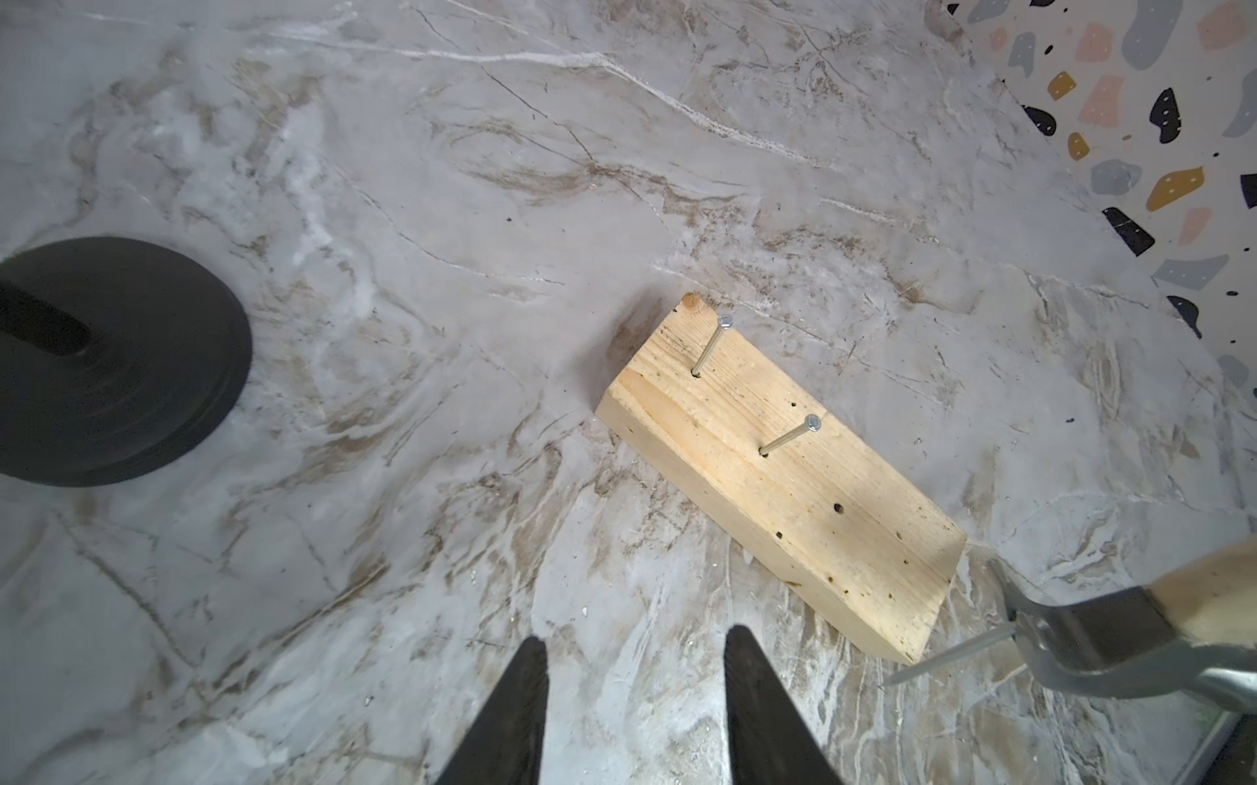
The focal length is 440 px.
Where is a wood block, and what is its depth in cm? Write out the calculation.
Pixel: (816, 496)
Edges: (639, 348), (937, 613)
Span in pixels = sqrt((937 - 639)^2 + (613 - 348)^2) = 399 px
Physical span: about 20.1 cm
Distance = focal length * physical span / span in pixels = 440 * 20.1 / 399 = 22.2 cm
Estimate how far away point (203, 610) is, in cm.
19.4
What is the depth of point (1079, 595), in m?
0.298
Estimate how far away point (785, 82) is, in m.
0.376
